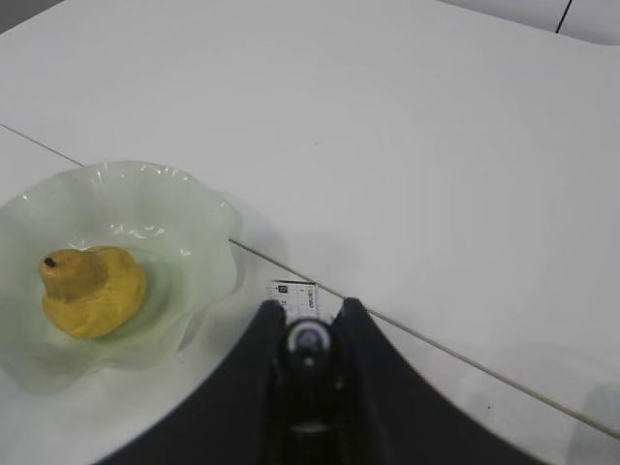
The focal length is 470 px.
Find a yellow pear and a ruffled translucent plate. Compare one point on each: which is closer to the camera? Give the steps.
Yellow pear: pixel (95, 286), depth ≈ 35.8 cm
Ruffled translucent plate: pixel (147, 208), depth ≈ 46.0 cm
Compare the depths: 35.8 < 46.0
Closer: yellow pear
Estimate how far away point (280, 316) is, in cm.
10.8
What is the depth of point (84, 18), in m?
0.741
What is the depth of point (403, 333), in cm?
40.4
